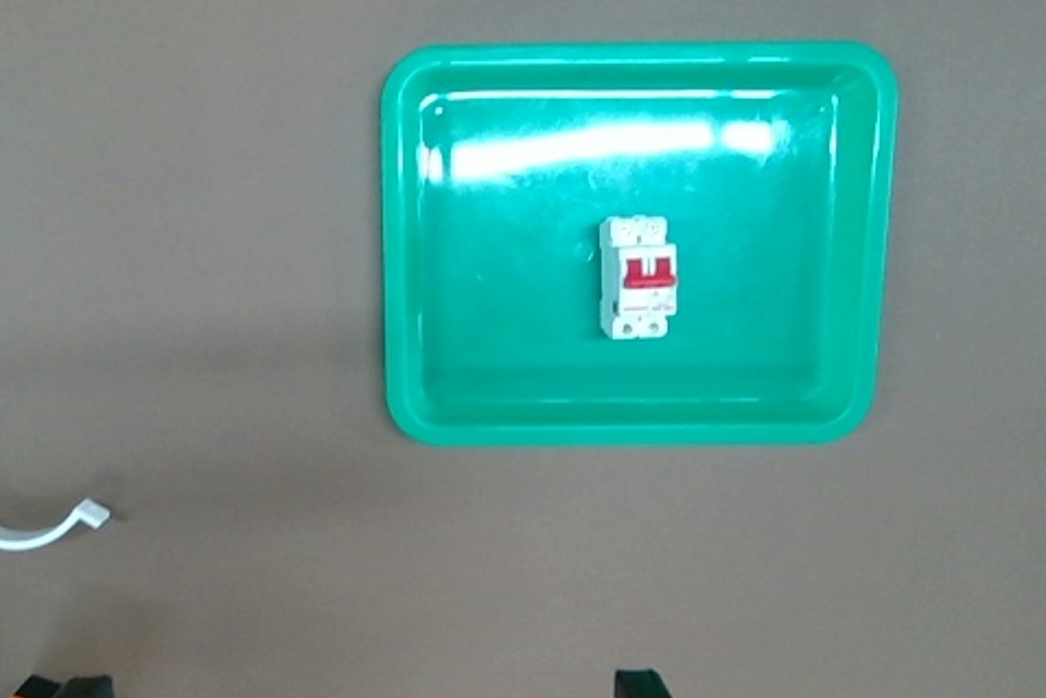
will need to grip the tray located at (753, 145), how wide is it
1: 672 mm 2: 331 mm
2
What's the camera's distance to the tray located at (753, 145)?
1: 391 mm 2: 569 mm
2
